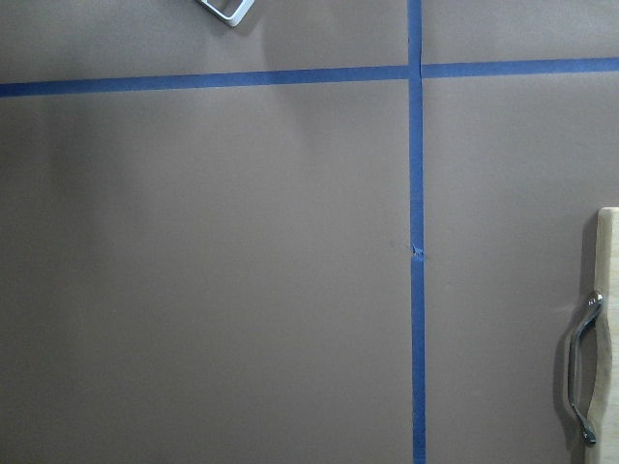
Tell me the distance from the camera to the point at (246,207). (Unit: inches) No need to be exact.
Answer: 14 inches
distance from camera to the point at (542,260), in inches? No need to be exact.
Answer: 13 inches
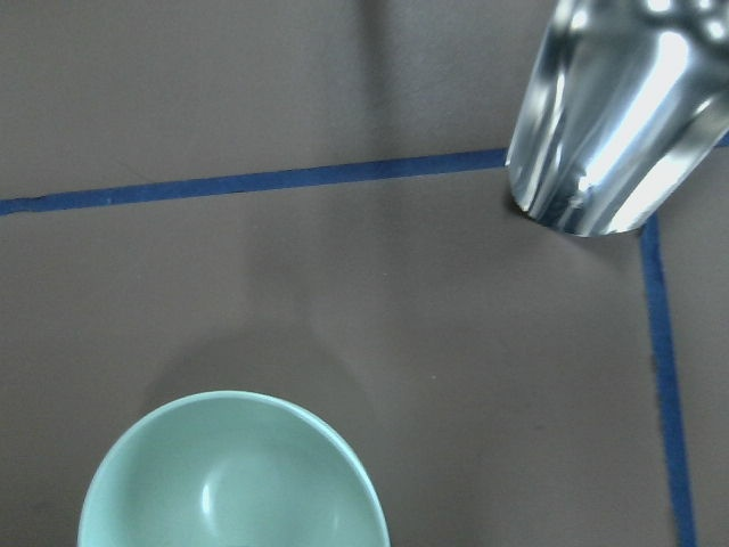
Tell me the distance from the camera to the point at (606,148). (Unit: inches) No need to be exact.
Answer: 10 inches
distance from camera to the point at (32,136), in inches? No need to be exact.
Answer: 12 inches
